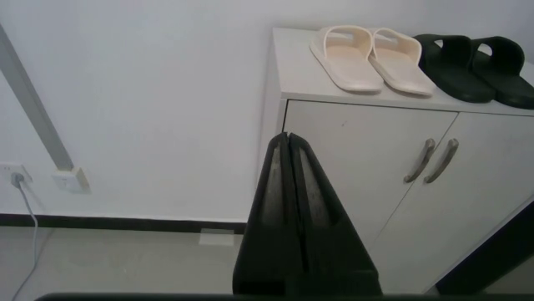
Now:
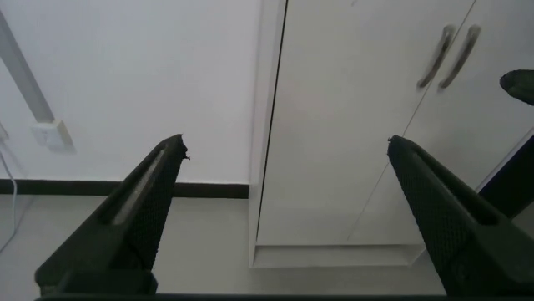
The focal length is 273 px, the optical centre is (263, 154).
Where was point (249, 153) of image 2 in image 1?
[253, 197]
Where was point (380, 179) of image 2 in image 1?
[371, 244]
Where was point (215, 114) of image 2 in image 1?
[221, 166]
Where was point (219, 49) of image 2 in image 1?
[225, 114]
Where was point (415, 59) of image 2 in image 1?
[401, 163]
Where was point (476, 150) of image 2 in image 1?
[460, 226]
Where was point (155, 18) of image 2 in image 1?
[167, 89]
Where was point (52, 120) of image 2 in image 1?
[71, 168]
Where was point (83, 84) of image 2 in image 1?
[100, 140]
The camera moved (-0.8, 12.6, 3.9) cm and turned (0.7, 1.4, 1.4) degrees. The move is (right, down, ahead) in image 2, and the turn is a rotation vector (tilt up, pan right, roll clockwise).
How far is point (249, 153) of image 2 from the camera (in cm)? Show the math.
In image 1: (253, 197)
Lens distortion: small
Corrected for the turn = (253, 197) rotated by (-0.7, -1.4, -1.4) degrees = (247, 201)
Shift in y = 201 - 153 = 48 px
Pixels from centre = 201 - 154 = 47 px
Depth = (focal length * move down - pixels from centre * move ahead) / shift = (273 * 12.6 - 47 * 3.9) / 48 = (3439.8 - 183.3) / 48 = 3256.5 / 48 = 67.8 cm
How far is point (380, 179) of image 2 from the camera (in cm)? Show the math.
In image 1: (371, 244)
Lens distortion: small
Corrected for the turn = (371, 244) rotated by (-0.7, -1.4, -1.4) degrees = (366, 244)
Shift in y = 244 - 179 = 65 px
Pixels from centre = 244 - 154 = 90 px
Depth = (focal length * move down - pixels from centre * move ahead) / shift = (273 * 12.6 - 90 * 3.9) / 65 = (3439.8 - 351) / 65 = 3088.8 / 65 = 47.5 cm
